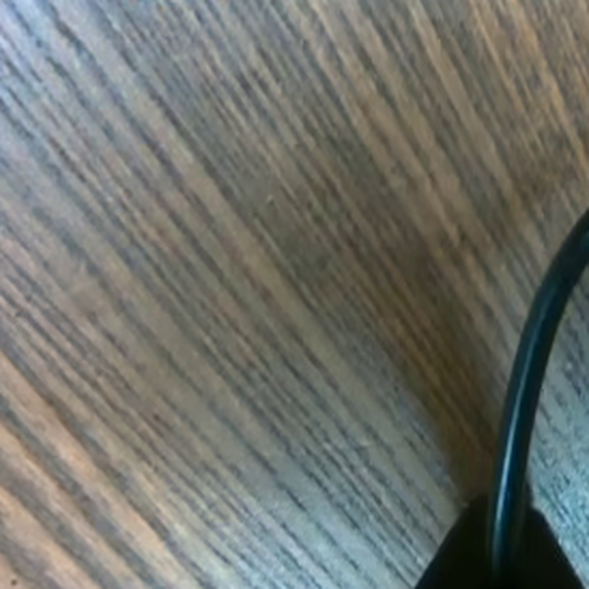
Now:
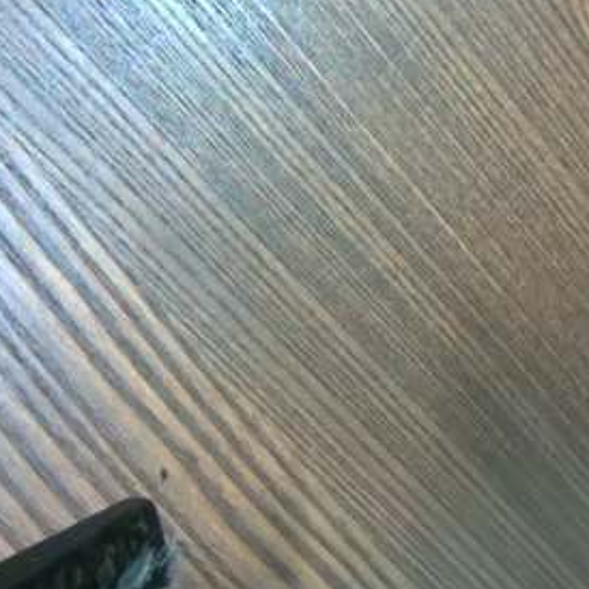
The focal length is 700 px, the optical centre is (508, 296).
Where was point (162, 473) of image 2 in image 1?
out of view
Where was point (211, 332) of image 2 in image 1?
[43, 292]
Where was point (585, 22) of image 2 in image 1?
out of view
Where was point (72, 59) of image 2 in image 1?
out of view
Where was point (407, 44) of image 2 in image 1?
out of view
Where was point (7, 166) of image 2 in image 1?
out of view
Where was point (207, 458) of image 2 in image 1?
[23, 514]
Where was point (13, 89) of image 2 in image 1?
out of view
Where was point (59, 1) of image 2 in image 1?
out of view
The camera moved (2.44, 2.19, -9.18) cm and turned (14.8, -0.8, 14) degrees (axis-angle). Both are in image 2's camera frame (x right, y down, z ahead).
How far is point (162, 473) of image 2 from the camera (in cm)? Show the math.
Match in image 1: out of view, so can't triangulate
Estimated depth: about 16.4 cm
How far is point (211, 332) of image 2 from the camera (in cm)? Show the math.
Match in image 1: (43, 292)
Lens distortion: too large to triangulate
Estimated depth: about 16.3 cm
